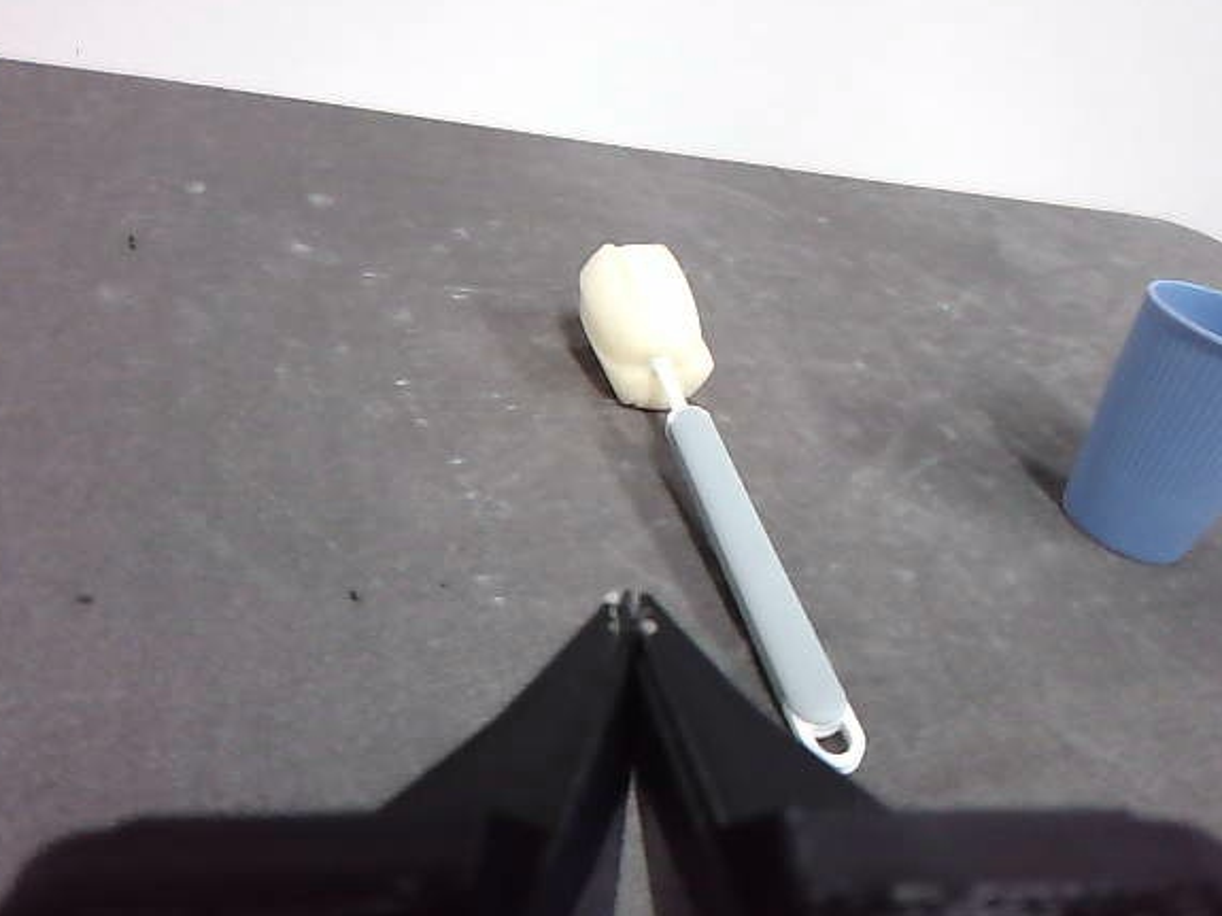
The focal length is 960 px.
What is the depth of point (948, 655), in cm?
34.7
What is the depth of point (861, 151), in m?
0.911
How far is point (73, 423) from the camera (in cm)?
33.7
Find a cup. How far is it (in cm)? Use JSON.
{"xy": [1197, 404], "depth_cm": 39.4}
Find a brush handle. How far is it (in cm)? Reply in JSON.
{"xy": [810, 691], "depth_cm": 29.6}
